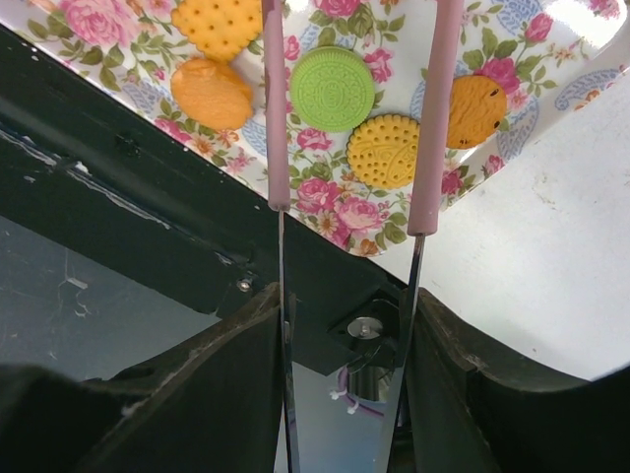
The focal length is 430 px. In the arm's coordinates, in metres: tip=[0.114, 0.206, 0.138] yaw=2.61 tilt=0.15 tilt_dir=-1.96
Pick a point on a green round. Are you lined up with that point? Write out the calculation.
Green round: pixel (332, 84)
Where the gripper would land: (352, 131)
Offset right in the picture ≈ -0.011 m
Offset up in the picture ≈ 0.026 m
Picture right, in the arm's axes = (cos(yaw), sin(yaw)) = (cos(2.61), sin(2.61)) = (-0.862, 0.507)
Picture up, in the arm's axes = (-sin(yaw), cos(yaw)) = (-0.507, -0.862)
Move = offset right × picture right + offset up × picture up = -0.011 × (-0.862, 0.507) + 0.026 × (-0.507, -0.862) = (-0.004, -0.028) m
New position = tip + move = (0.114, 0.206) + (-0.004, -0.028) = (0.110, 0.178) m
Length of the move = √((-0.004)² + (-0.028)²) = 0.028 m
Lined up (within 0.02 m)? 0.028 ≥ 0.02, so no
